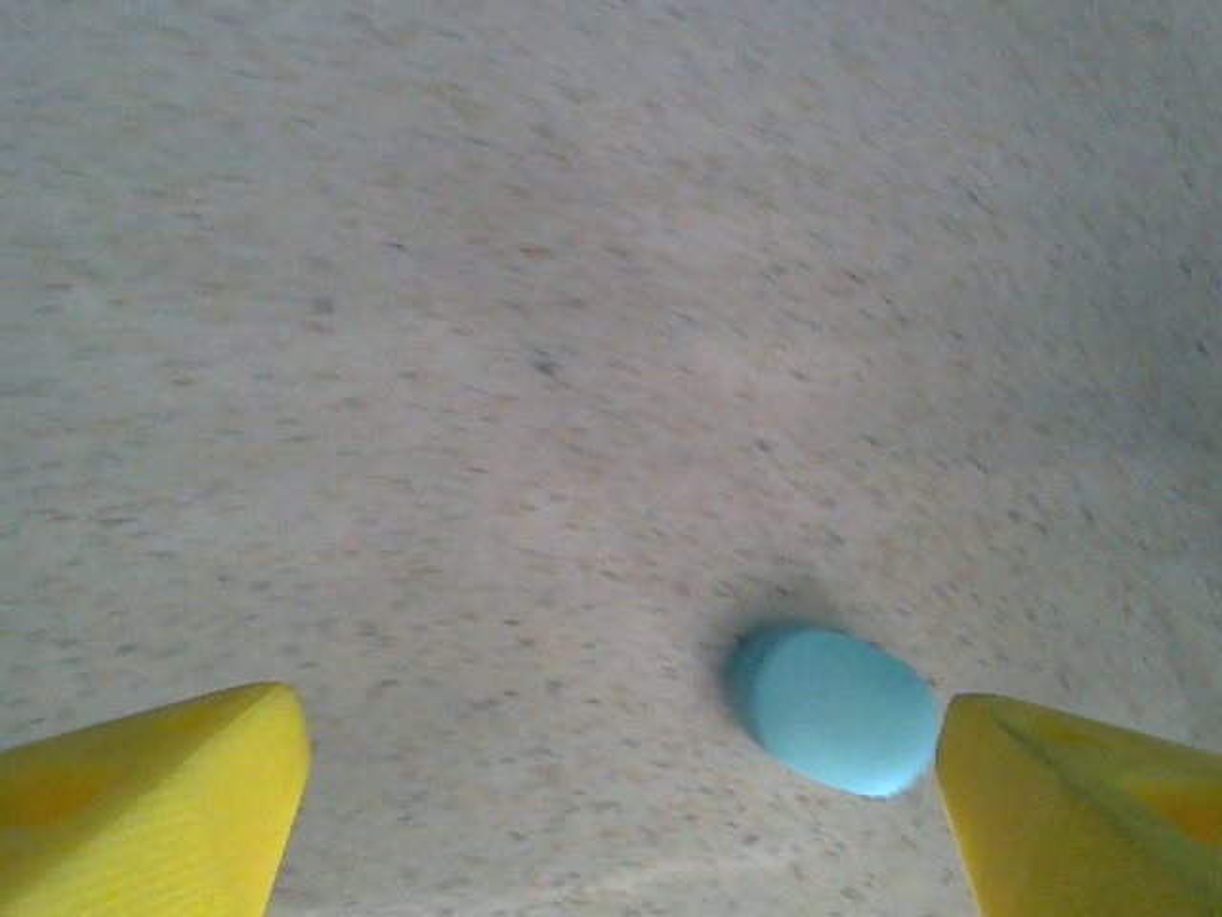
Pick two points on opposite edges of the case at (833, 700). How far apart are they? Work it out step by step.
Physical span ≈ 4.0 cm
Edges: (804, 773), (858, 639)
Apparent span = sqrt((858 - 804)^2 + (773 - 639)^2) = 144 px
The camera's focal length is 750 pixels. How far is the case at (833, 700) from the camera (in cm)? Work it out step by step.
Depth = focal length * physical span / apparent span = 750 * 4.0 / 144 = 20.8 cm
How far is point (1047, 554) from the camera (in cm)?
25.8
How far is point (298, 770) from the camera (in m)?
0.10
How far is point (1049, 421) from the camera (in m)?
0.26
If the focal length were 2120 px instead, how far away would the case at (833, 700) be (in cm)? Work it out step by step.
Depth = focal length * physical span / apparent span = 2120 * 4.0 / 144 = 58.9 cm
